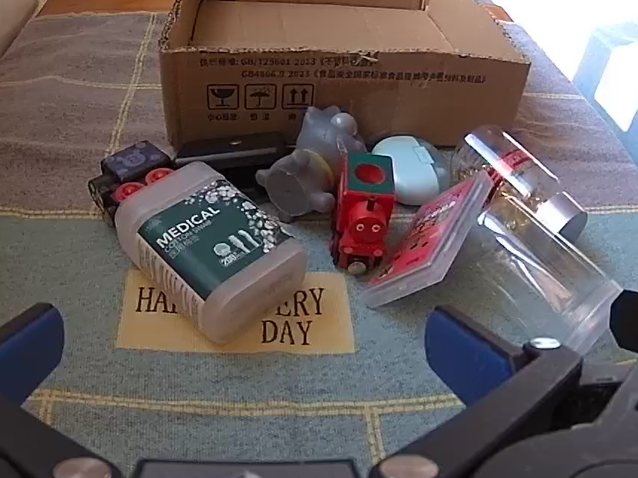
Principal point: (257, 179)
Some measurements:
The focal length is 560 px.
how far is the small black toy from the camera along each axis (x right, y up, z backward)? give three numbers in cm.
(-6.8, 0.3, -32.4)
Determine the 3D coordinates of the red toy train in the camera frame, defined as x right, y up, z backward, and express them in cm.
(6.0, -1.9, -27.8)
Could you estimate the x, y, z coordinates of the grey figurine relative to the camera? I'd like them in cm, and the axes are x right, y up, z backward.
(3.8, 0.9, -31.3)
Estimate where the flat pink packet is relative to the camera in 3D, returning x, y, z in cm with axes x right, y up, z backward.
(8.8, -3.6, -26.4)
